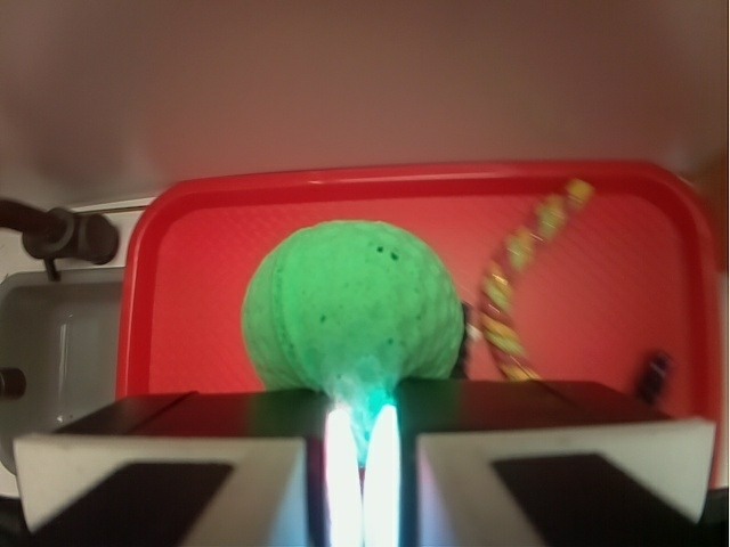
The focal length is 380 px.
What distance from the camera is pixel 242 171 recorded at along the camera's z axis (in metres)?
0.30

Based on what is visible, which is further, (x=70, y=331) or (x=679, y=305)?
(x=70, y=331)

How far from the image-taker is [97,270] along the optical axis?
0.33 meters

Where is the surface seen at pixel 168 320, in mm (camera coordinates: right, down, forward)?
(-139, 32, 289)

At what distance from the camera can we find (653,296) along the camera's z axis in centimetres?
24.2

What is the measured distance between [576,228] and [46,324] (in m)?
0.46

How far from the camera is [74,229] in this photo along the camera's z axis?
30.1 cm

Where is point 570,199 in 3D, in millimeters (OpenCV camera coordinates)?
(157, -56, 257)

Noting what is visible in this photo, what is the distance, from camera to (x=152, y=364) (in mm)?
286

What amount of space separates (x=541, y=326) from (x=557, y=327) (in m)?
0.01

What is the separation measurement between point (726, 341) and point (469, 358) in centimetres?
17.1

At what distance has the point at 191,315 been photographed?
11.21 inches

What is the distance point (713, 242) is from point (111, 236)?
465mm

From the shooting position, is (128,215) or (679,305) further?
(128,215)

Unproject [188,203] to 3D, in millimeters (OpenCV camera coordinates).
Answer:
(-128, -62, 303)

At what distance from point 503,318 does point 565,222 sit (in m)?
0.08

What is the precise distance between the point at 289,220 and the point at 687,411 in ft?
1.02

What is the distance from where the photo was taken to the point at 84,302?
332mm

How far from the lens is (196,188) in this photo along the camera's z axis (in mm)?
300

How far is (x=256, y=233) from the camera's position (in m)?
0.29
